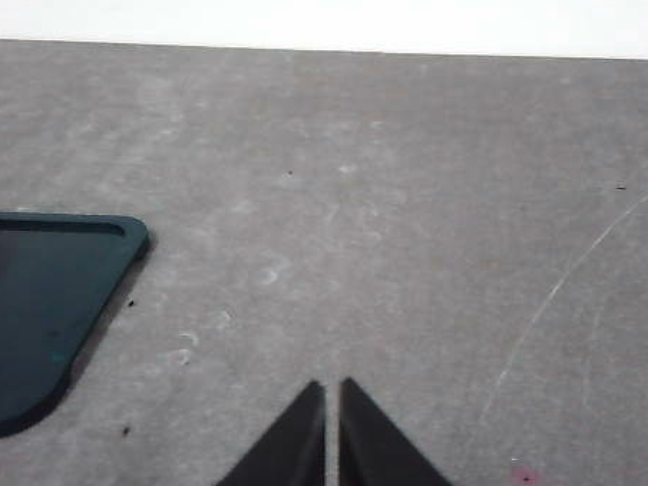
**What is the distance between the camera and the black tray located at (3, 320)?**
Approx. 31.6 cm

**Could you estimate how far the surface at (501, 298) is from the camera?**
Approx. 33.4 cm

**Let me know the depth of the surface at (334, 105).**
Approx. 55.9 cm

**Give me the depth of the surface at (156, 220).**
Approx. 40.1 cm

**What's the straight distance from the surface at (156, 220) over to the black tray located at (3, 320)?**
Approx. 11.2 cm

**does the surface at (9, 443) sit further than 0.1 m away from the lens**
Yes

